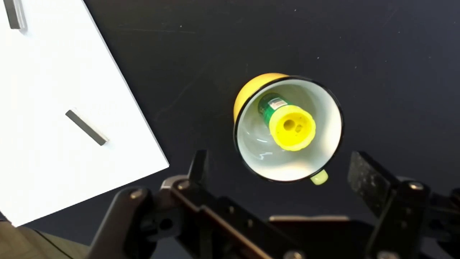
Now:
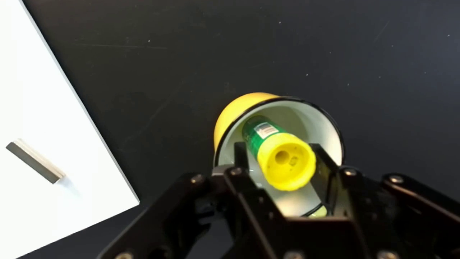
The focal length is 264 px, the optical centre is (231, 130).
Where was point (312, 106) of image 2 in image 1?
[316, 84]
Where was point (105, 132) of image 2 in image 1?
[142, 104]
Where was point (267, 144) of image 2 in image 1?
[277, 114]
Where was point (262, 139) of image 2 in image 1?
[273, 110]
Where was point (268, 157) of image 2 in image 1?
[277, 124]
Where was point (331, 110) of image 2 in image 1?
[339, 90]
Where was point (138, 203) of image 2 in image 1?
[167, 165]
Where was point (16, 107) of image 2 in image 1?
[72, 81]
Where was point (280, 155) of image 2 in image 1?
[287, 123]
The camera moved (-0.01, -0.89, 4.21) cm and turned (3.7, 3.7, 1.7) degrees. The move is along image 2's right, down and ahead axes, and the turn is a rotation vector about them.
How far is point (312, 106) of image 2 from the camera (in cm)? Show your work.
Match in image 1: (316, 84)
Lens distortion: small
With the camera's turn undone = (316, 84) rotated by (-3.7, -3.7, -1.7) degrees = (296, 100)
Parallax in x = 296 − 312 = -16 px
Pixels from centre = 296 − 231 = 65 px
Depth = (focal length × move right − pixels from centre × move ahead) ÷ parallax = (264 × (-0.01) − 65 × 4.21) ÷ (-16) = (-2.64 − 273.65) ÷ (-16) = -276.29 ÷ (-16) = 17.3 cm
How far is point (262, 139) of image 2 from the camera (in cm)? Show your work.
Match in image 1: (273, 110)
Lens distortion: small
With the camera's turn undone = (273, 110) rotated by (-3.7, -3.7, -1.7) degrees = (255, 126)
Parallax in y = 126 − 139 = -13 px
Pixels from centre = 126 − 130 = -4 px
Depth = (focal length × move down − pixels from centre × move ahead) ÷ parallax = (264 × (-0.89) − (-4) × 4.21) ÷ (-13) = (-234.96 − (-16.84)) ÷ (-13) = -218.12 ÷ (-13) = 16.8 cm
